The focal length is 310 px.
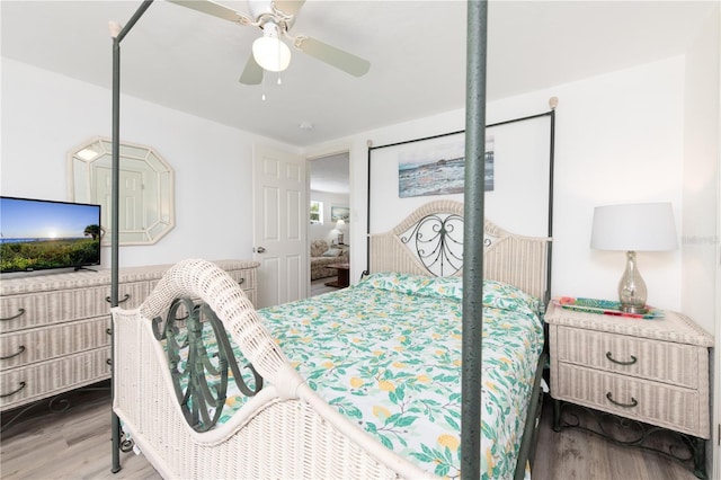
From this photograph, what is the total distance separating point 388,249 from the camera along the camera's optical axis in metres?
3.34

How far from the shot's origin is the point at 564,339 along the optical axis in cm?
192

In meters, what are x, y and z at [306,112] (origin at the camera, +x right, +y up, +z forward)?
(-0.51, 1.22, 3.01)

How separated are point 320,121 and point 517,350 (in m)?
2.75

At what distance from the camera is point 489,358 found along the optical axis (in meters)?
1.30

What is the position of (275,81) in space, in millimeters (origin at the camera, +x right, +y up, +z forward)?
(-656, 1220, 2426)

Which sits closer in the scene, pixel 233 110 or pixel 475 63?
pixel 475 63

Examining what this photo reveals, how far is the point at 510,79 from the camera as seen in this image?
2396mm

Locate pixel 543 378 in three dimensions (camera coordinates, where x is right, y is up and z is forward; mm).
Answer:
(1254, -945, 2156)

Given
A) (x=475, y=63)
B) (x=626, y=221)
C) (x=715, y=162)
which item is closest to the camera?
(x=475, y=63)

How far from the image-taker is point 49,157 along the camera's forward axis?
7.54ft

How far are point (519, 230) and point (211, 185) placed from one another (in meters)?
3.01

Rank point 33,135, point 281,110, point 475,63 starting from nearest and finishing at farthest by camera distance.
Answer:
point 475,63 → point 33,135 → point 281,110

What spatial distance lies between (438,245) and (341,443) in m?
2.60

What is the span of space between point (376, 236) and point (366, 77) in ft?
5.23

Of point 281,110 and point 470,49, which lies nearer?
point 470,49

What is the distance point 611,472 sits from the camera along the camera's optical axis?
5.30ft

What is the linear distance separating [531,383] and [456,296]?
860mm

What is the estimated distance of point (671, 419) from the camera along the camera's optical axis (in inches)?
64.7

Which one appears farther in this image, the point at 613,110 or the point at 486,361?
the point at 613,110

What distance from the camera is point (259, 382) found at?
0.82 metres

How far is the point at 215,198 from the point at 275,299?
1.31 meters

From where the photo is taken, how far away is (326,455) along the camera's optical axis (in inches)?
25.4
